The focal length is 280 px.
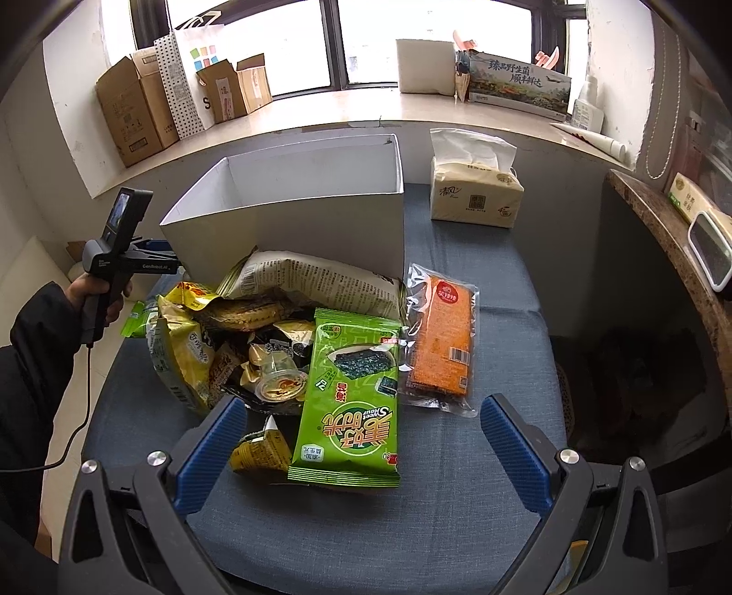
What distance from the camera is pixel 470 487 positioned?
188 mm

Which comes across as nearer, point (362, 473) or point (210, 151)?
point (362, 473)

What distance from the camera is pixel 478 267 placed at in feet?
1.10

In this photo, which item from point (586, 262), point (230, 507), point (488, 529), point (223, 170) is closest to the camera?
point (488, 529)

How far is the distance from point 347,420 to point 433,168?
14.28 inches

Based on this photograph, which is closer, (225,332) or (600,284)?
(225,332)

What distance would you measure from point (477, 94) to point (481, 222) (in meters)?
0.47

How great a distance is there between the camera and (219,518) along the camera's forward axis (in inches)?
7.16

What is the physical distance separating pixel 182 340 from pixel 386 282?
20.5 centimetres

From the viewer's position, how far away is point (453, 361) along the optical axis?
0.24m

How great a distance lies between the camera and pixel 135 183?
500 millimetres

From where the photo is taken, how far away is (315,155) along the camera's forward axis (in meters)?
0.39

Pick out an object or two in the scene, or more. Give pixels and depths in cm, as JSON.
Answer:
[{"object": "tissue pack", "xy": [476, 192], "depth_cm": 34.6}, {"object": "green seaweed pack", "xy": [352, 398], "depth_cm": 20.8}, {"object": "jelly cup", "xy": [280, 387], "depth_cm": 21.7}, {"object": "orange cracker pack", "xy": [442, 343], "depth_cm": 25.2}, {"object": "white box", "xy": [293, 211], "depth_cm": 25.5}]

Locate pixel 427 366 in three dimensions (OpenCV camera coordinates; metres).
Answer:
(0.058, 0.044, 0.238)

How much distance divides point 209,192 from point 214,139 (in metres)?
0.26

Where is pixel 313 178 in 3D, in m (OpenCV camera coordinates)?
(-0.077, -0.228, 0.420)

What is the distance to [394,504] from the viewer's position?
18.9 centimetres

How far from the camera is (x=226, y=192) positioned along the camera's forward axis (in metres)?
0.40
